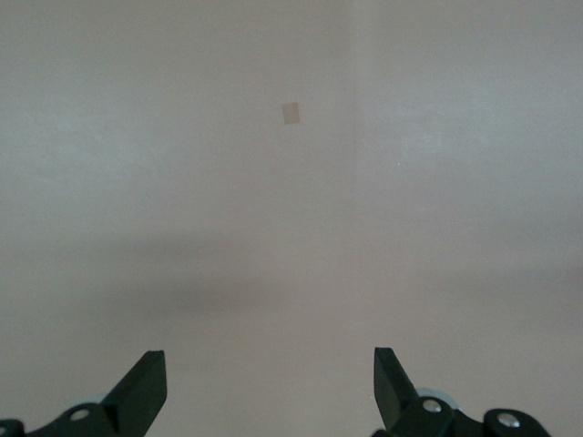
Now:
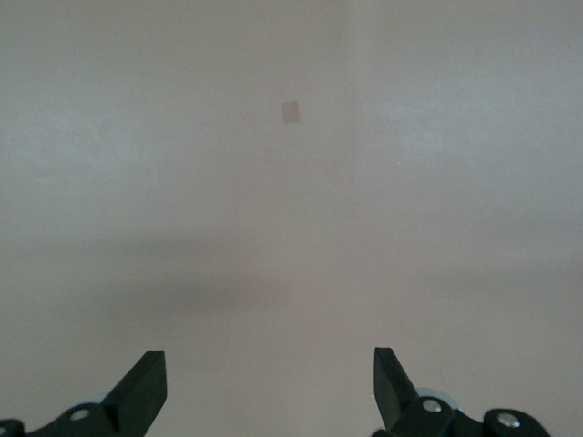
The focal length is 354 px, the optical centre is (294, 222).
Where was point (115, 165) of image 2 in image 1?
[115, 165]
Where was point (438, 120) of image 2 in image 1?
[438, 122]
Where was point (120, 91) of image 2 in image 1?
[121, 92]
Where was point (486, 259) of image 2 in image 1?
[486, 260]
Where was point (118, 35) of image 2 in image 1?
[120, 36]
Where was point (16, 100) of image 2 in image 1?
[17, 100]
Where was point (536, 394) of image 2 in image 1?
[535, 395]
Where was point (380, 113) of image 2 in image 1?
[380, 114]
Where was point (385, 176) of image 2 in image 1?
[385, 177]
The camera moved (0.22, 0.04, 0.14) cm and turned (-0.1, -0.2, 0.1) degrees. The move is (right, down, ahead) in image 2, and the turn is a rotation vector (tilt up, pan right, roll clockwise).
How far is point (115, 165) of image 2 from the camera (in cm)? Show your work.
In image 1: (115, 165)
Lens distortion: small
Without the rotation = (115, 165) rotated by (0.1, 0.2, -0.1) degrees = (116, 165)
Shift in x = 116 - 115 = 1 px, too small to triangulate
Depth by eye: about 53.4 cm
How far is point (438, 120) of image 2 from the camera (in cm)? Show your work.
In image 1: (438, 122)
Lens distortion: small
Without the rotation = (438, 122) rotated by (0.1, 0.2, -0.1) degrees = (439, 121)
Shift in x = 439 - 438 = 1 px, too small to triangulate
Depth by eye: about 51.5 cm
